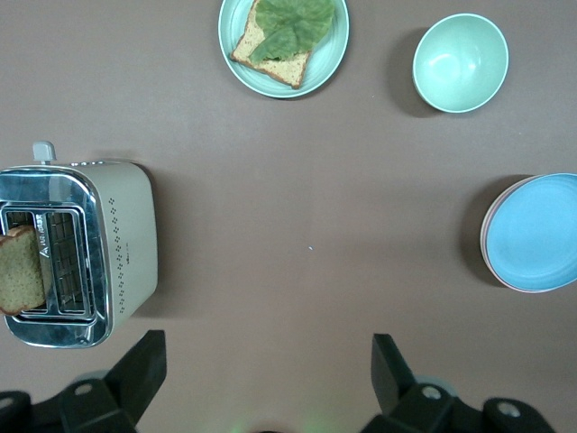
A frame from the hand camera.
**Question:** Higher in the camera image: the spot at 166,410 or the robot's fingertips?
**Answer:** the robot's fingertips

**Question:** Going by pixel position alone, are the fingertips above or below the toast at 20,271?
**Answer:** below

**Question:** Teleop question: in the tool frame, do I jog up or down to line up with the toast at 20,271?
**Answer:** down

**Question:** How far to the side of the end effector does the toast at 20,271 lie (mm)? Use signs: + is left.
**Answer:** 338

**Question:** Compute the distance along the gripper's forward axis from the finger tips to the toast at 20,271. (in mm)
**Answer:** 278

